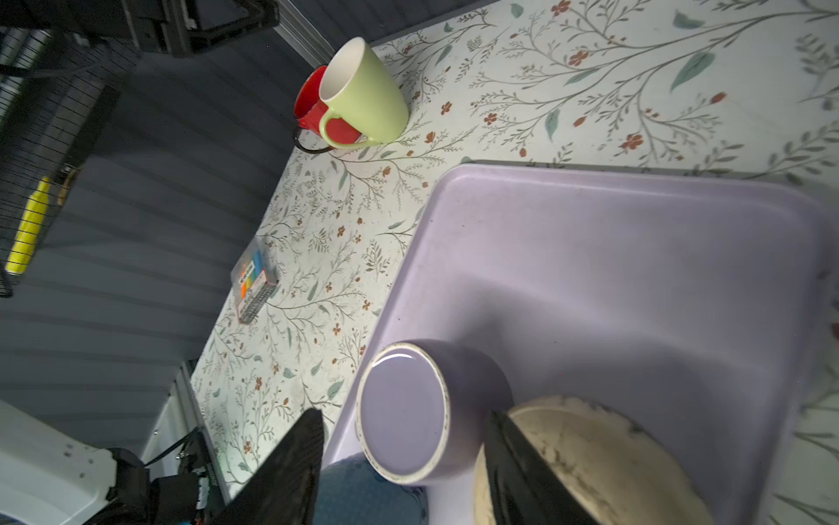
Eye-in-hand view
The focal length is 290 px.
Q1. With x counting up from the image's left edge, would assigning the tan mug located at (590, 454)'s x to the purple mug located at (404, 422) by mistake give an x that is too large or too small?
A1. Too large

Q2. Suppose a coordinate system puts the tan mug located at (590, 454) at a lower x than the purple mug located at (404, 422). Toward which image side, right or left, does x increase?
A2. Left

Q3. If the camera's view of one object were obstructed by the other after lining them up, which would be doing the obstructing, the purple mug located at (404, 422) or the light green mug located at (363, 97)?
A3. The purple mug

Q4. In a depth map where nearer surfaces are rendered brighter, which of the light green mug located at (363, 97) or the purple mug located at (404, 422) would appear darker?
A4. The light green mug

Q5. Sweeping upward from the bottom border of the picture, would the light green mug located at (363, 97) be reached before the purple mug located at (404, 422)?
A5. No

